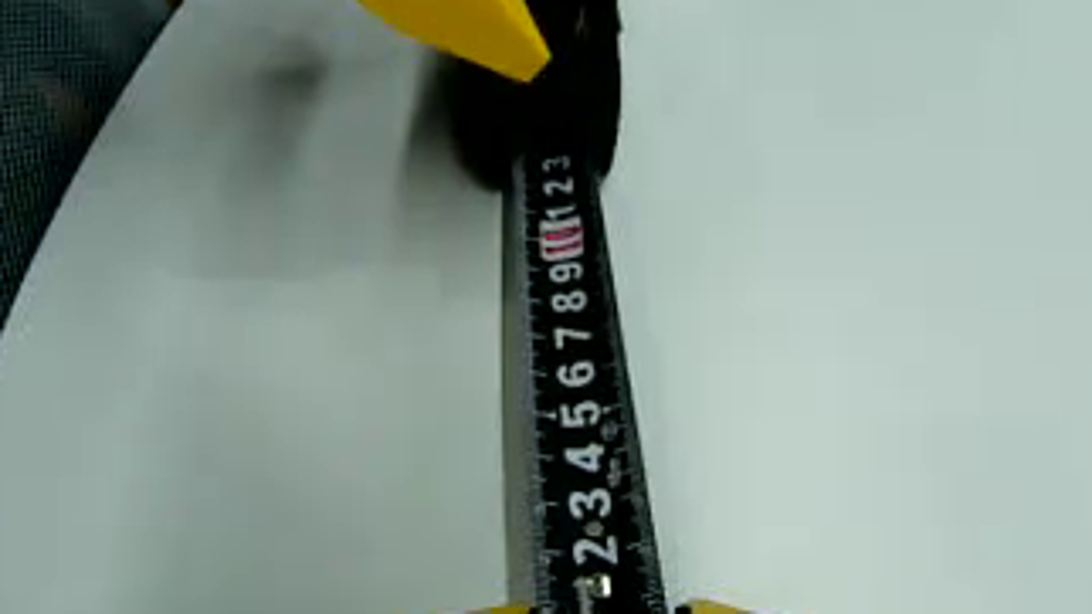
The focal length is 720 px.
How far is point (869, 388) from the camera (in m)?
0.17
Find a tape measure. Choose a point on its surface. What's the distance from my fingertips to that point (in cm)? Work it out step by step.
Where the fingertips would meet: pixel (628, 574), depth ~ 12.5 cm
Tape measure: pixel (568, 378), depth ~ 14.2 cm
Forward = object depth - fingertip depth = 14.2 - 12.5 = 1.7 cm
Right of the fingertips ~ -1.2 cm
Down from the fingertips ~ -3.5 cm
Distance = sqrt(forward**2 + right**2 + down**2) = sqrt(1.7**2 + (-1.2)**2 + (-3.5)**2) = 4.1 cm
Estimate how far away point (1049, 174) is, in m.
0.21
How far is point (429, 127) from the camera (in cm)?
22.8
